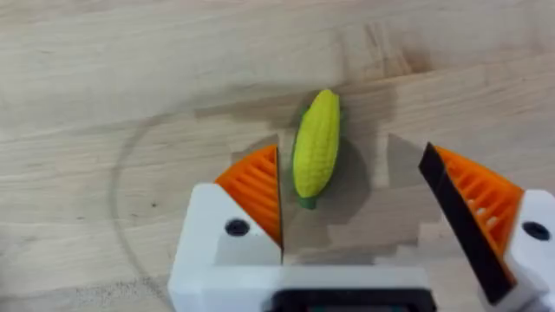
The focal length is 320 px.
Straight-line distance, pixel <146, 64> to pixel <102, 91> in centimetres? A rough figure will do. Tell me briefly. The segment joining pixel <146, 64> and pixel <102, 91> has a length of 3 centimeters.
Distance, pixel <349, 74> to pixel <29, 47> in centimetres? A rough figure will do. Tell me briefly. The estimated distance from pixel <29, 47> to pixel <349, 74> is 19 centimeters.
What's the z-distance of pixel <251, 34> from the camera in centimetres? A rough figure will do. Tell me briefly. From where the picture was taken, pixel <251, 34> is about 19 centimeters away.
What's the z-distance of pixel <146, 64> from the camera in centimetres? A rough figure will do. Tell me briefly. From the viewpoint of this photo, pixel <146, 64> is 19 centimeters away.
